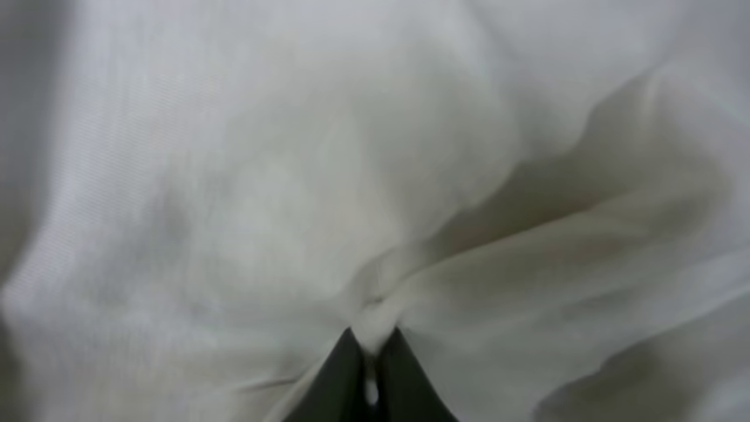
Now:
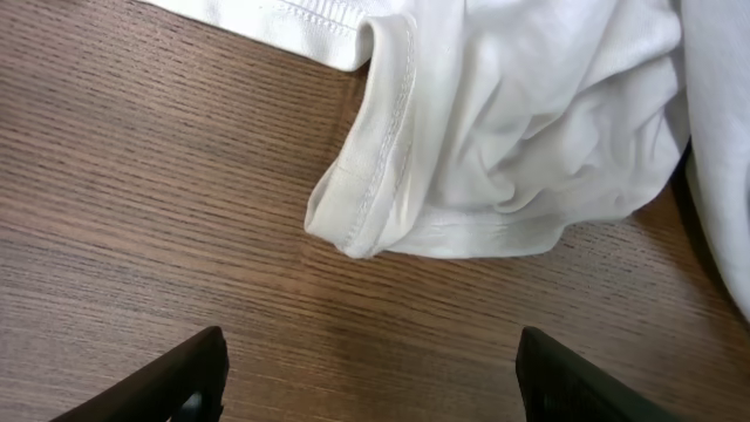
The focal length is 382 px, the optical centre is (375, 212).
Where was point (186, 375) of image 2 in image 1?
on the gripper
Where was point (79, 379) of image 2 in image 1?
out of view
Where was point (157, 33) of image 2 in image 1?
out of view
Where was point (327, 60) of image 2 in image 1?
out of view
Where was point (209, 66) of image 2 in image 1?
out of view
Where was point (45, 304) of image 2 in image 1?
out of view
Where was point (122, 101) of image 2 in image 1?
out of view
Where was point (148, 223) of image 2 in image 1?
out of view
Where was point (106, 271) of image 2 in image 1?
out of view
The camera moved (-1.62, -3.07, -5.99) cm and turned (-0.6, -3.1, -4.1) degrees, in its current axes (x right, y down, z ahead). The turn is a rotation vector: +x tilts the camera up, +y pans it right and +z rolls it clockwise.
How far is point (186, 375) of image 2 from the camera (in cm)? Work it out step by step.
Match in image 1: it moves with the camera, so can't triangulate
Estimated depth ≈ 7.5 cm
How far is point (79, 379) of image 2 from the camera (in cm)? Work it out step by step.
Match in image 1: out of view, so can't triangulate
Estimated depth ≈ 15.2 cm
